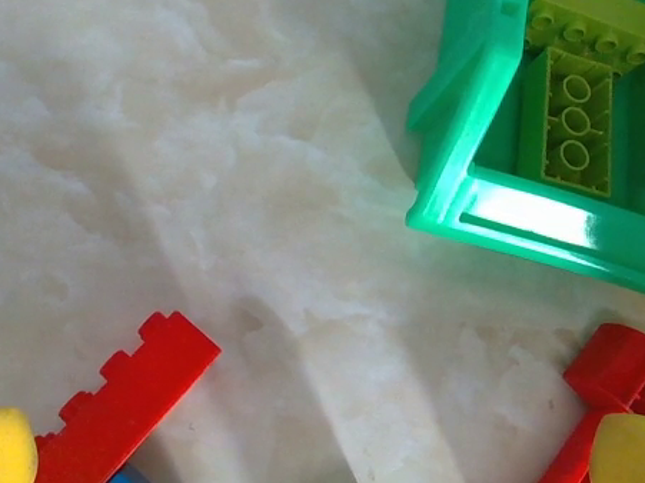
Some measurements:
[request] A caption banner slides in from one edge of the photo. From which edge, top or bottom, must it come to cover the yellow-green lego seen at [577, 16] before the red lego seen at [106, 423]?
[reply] top
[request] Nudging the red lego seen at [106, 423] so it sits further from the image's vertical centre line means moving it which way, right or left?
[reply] left
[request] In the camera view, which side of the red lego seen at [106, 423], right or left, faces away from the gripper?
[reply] left
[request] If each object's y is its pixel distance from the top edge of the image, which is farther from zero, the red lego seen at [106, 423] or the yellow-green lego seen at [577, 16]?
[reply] the red lego
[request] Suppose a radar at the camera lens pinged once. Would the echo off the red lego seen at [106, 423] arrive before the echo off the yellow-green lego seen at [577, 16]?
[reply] yes
